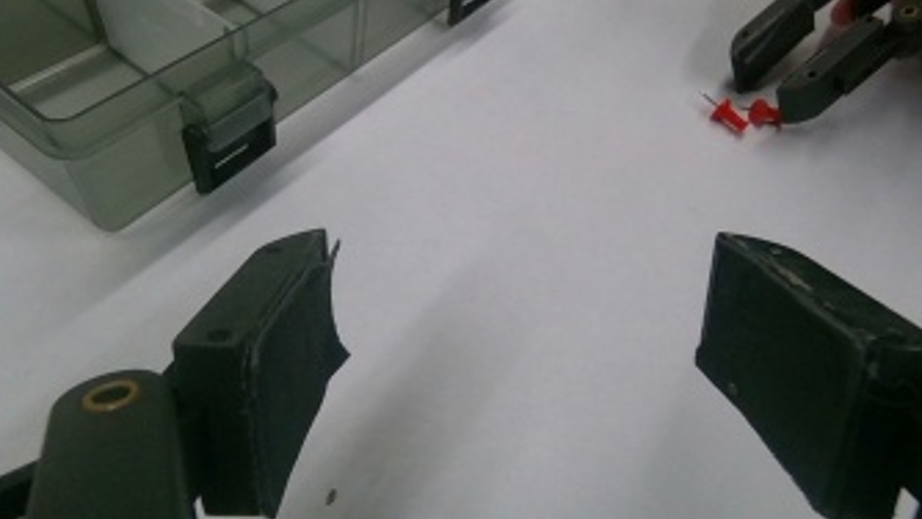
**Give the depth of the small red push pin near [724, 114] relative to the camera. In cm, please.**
Somewhere near 22.9cm.

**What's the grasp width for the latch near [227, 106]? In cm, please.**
Best guess: 2.6cm.

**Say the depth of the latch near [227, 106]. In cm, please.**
That's 14.9cm.

